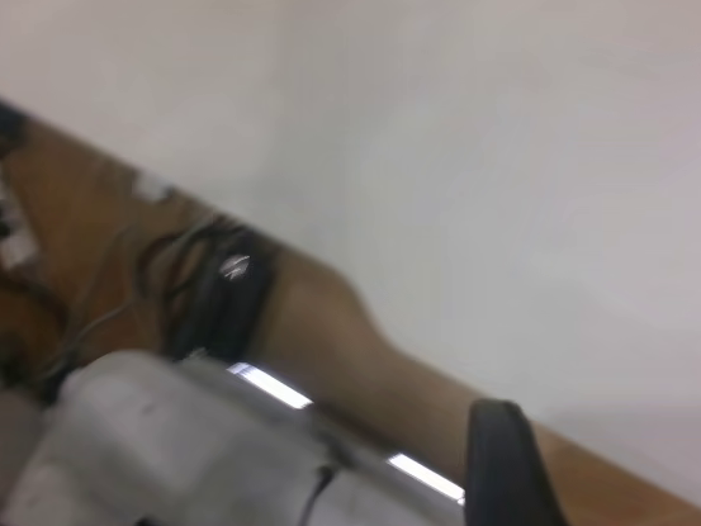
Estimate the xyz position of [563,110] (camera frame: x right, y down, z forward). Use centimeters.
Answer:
(12.1, -8.7, 44.6)

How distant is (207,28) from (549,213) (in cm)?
25.5

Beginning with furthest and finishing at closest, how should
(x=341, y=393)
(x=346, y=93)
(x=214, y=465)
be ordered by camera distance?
(x=341, y=393), (x=214, y=465), (x=346, y=93)

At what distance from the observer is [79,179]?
1649 mm

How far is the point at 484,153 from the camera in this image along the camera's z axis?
1.490ft

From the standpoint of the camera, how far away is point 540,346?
0.430m

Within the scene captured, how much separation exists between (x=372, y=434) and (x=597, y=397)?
930 millimetres

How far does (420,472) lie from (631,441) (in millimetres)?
589

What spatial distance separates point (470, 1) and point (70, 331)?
52.40 inches

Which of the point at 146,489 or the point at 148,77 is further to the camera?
the point at 146,489

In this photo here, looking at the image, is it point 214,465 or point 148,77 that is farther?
point 214,465

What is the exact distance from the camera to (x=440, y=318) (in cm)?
44.6

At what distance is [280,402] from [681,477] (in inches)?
24.45

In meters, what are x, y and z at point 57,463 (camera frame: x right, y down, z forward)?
(-0.329, 0.225, 0.863)

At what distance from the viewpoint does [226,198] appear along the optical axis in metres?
0.491

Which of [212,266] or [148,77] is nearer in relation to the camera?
[148,77]

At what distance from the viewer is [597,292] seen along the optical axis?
42.7 centimetres

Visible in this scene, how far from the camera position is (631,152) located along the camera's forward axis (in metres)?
0.433

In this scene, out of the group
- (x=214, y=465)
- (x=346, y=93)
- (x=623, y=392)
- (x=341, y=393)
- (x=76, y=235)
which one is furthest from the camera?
(x=76, y=235)

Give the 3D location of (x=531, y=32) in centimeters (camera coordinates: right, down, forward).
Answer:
(10.5, -13.5, 45.7)

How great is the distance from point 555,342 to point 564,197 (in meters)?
0.082

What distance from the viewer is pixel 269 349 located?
4.716 feet

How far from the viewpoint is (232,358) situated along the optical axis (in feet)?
4.785
